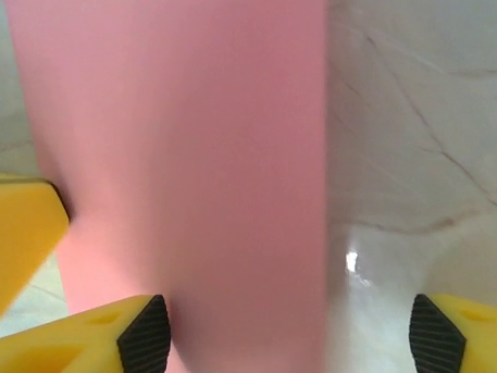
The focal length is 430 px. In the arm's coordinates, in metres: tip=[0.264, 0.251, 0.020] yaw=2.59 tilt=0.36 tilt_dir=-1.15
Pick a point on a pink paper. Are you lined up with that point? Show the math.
Pink paper: pixel (165, 11)
Where the gripper would land: (305, 285)
Gap right in the picture ≈ -0.032 m
Gap up in the picture ≈ 0.065 m
Picture right, in the arm's axes = (cos(yaw), sin(yaw)) = (cos(2.59), sin(2.59)) = (-0.852, 0.524)
Picture up, in the arm's axes = (-sin(yaw), cos(yaw)) = (-0.524, -0.852)
Move = gap right · picture right + gap up · picture up = -0.032 · (-0.852, 0.524) + 0.065 · (-0.524, -0.852) = (-0.007, -0.072) m
New position = tip + move = (0.264, 0.251) + (-0.007, -0.072) = (0.257, 0.179) m
Length of the move = √((-0.007)² + (-0.072)²) = 0.072 m
Lined up (within 0.02 m)? 0.072 ≥ 0.02, so no
